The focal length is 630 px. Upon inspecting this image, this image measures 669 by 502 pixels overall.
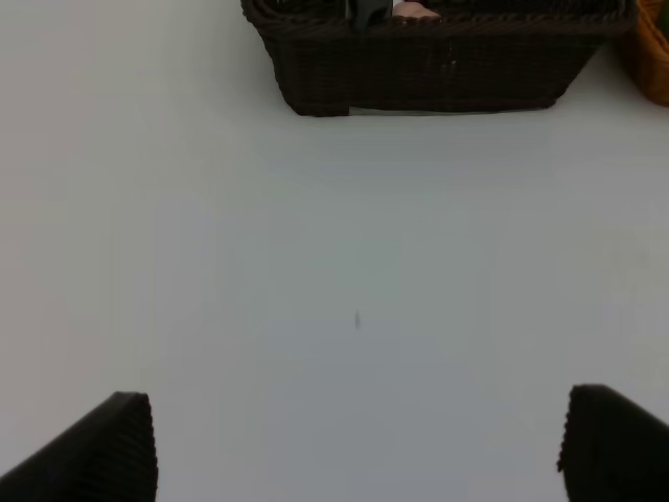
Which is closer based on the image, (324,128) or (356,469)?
(356,469)

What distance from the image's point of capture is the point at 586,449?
0.103 meters

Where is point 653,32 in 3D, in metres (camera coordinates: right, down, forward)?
(0.251, -0.178, 0.513)

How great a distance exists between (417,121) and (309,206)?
0.425 feet

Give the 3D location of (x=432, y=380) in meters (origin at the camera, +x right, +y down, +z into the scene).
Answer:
(0.057, 0.078, 0.392)

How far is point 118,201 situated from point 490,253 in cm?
27.1

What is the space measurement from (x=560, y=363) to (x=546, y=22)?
227 millimetres

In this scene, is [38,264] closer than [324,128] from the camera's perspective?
Yes

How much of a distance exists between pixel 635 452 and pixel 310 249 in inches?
14.39

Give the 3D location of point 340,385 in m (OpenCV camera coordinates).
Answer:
(0.000, 0.080, 0.387)

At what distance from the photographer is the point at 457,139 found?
519 millimetres

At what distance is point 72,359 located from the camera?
38.8 cm

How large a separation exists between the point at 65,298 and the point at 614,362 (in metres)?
0.354

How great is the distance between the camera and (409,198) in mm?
480

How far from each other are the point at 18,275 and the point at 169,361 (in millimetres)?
123

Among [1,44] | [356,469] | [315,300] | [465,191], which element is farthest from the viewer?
[1,44]

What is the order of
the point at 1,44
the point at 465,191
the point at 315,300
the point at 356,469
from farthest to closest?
the point at 1,44 > the point at 465,191 > the point at 315,300 > the point at 356,469

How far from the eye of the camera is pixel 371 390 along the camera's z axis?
38.6 cm

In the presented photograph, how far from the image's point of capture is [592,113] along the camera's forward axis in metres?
0.545

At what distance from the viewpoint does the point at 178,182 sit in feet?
1.567

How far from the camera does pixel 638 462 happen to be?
0.087 m

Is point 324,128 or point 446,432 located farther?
point 324,128

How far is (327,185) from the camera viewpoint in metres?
0.484
